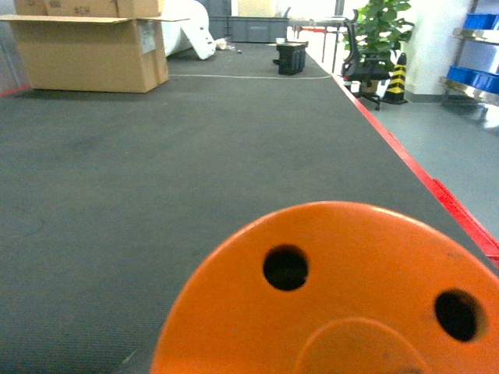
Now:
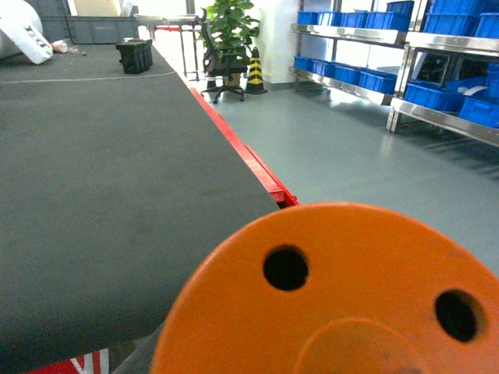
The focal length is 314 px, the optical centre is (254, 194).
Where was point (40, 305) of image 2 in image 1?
hidden
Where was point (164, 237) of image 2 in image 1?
hidden
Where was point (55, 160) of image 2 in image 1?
[227, 160]
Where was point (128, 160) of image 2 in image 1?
[298, 174]
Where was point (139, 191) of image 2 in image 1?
hidden
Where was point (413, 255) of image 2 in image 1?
moved
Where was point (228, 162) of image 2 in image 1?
[416, 198]
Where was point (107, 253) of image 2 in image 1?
hidden
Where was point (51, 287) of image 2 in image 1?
hidden
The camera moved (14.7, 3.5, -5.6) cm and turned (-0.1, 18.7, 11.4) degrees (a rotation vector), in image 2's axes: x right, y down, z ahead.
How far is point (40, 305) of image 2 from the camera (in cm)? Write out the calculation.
Match in image 1: hidden, so can't triangulate
Depth by eye ≈ 35.2 cm
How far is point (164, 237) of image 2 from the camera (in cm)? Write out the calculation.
Match in image 1: hidden, so can't triangulate
Depth by eye ≈ 45.4 cm
